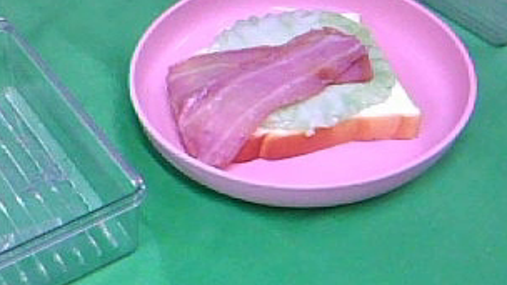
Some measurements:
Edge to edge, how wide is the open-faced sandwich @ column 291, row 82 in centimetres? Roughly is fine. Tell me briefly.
The span of the open-faced sandwich @ column 291, row 82 from edge to edge is 14 cm.
